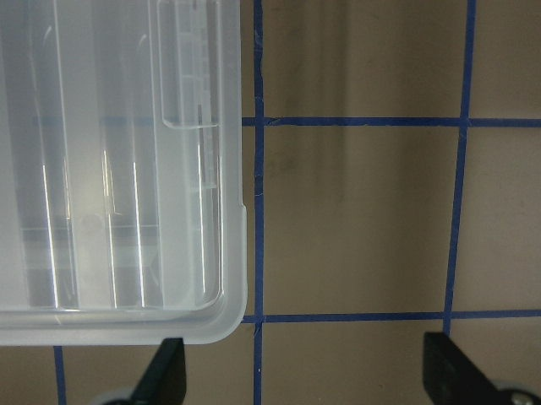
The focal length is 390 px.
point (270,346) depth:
490 mm
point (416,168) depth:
462 mm
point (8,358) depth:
476 mm
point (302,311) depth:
485 mm
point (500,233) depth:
480 mm
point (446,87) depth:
448 mm
